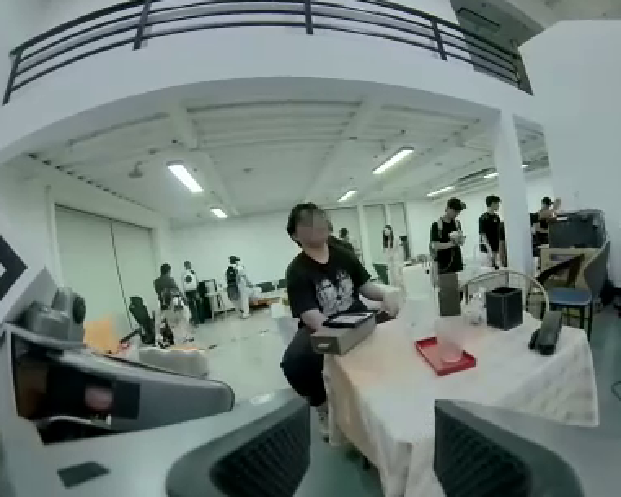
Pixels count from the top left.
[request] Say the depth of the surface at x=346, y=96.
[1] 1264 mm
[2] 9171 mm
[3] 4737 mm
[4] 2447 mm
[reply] [4] 2447 mm
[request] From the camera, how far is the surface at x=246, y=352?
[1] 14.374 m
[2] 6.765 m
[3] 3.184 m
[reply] [3] 3.184 m
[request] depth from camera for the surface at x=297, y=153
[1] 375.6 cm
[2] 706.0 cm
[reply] [1] 375.6 cm
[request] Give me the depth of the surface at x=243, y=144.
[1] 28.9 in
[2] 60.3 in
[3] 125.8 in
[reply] [3] 125.8 in
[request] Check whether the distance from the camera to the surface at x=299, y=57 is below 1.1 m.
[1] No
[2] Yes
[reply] [1] No
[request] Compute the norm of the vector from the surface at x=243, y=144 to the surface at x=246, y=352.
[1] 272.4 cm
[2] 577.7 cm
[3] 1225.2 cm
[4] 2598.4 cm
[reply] [1] 272.4 cm
